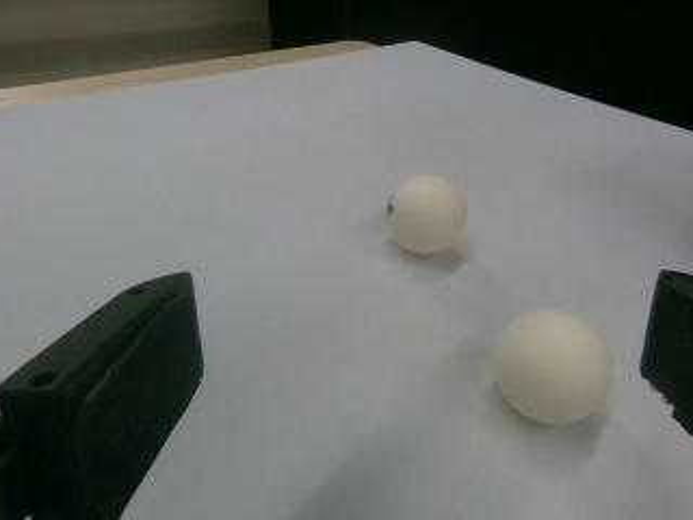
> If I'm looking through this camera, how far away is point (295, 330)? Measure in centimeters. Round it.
20 centimeters
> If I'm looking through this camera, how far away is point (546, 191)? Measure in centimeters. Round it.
31 centimeters
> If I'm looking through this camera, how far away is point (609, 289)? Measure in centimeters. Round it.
23 centimeters
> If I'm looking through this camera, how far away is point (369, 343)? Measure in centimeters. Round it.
19 centimeters
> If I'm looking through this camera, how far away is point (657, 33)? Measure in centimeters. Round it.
70 centimeters
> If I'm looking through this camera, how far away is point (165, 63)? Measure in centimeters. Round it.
149 centimeters
